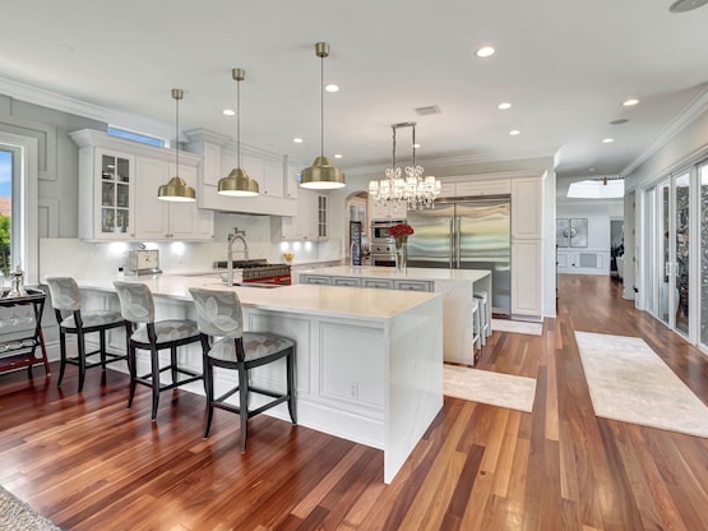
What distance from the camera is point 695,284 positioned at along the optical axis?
4.72 m

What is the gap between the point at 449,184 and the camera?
6.71 metres

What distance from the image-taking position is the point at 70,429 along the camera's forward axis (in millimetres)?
2610

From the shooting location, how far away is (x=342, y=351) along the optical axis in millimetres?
2489

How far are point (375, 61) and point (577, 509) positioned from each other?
3.27 meters

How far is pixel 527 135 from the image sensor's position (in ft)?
18.4

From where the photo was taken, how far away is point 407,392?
239 centimetres

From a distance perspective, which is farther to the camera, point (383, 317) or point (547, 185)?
point (547, 185)

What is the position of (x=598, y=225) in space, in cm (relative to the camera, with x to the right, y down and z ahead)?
(864, -142, 1407)

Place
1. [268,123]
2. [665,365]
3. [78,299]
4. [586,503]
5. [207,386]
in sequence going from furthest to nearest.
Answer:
[268,123] > [665,365] > [78,299] > [207,386] > [586,503]

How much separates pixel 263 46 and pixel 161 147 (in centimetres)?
256

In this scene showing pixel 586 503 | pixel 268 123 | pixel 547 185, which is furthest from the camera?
pixel 547 185

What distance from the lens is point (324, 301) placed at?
2.59m

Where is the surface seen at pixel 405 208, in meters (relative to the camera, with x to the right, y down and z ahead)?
(0.99, -1.11, 7.67)

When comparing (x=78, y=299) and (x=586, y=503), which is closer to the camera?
(x=586, y=503)

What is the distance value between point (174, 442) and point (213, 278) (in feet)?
9.53

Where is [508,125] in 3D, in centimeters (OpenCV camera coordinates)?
(200, -181, 513)

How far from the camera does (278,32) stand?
2.76 meters

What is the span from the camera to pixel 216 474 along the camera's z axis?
7.07 ft

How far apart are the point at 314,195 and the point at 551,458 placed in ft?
20.8

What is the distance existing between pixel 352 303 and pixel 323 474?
100 cm

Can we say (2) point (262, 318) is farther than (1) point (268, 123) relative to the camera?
No

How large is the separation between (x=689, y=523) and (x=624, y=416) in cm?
115
